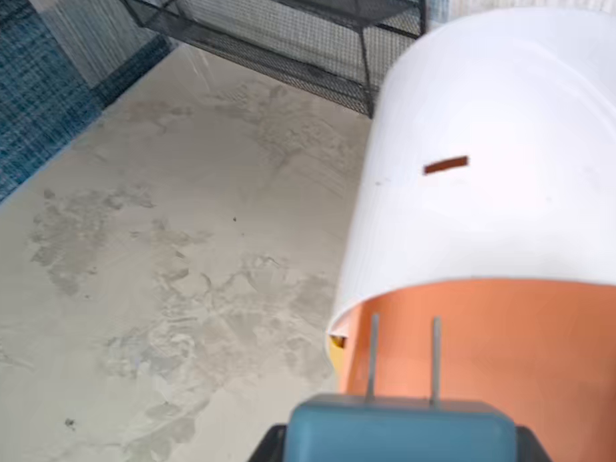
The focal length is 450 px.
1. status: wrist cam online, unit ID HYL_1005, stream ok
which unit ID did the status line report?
The status line reported unit ID HYL_1005.
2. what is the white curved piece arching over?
It's arching over a smooth orange surface.
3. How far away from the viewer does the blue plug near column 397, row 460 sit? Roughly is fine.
84 millimetres
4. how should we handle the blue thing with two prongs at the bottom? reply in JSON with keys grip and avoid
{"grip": "hold it firmly by the blue body", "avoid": "bending or pushing sideways on the prongs"}
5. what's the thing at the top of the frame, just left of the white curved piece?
It's a black wire mesh rack or basket.
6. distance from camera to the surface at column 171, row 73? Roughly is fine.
664 millimetres
